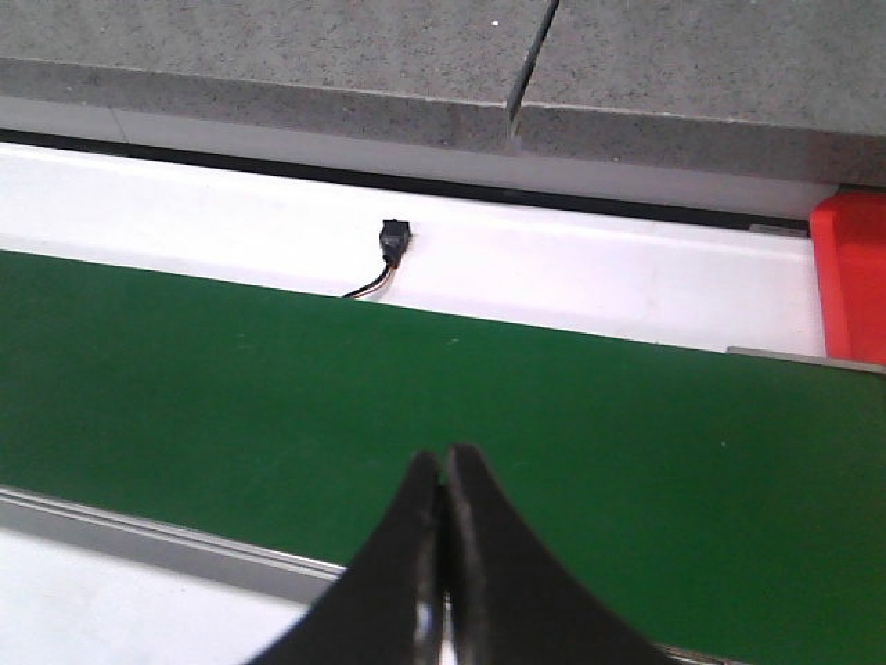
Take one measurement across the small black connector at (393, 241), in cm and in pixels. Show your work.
True size ≈ 3.5 cm
Endpoints: (386, 264), (400, 220)
Size in the image = √((400 - 386)² + (264 - 220)²) = 46 px
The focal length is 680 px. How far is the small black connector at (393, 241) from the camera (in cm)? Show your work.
Depth = focal length × true size / size in the image = 680 × 3.5 / 46 = 51.7 cm
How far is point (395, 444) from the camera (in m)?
0.331
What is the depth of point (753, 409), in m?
0.326
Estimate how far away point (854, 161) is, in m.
0.426
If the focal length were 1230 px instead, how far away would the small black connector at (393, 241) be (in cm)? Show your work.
Depth = focal length × true size / size in the image = 1230 × 3.5 / 46 = 93.6 cm
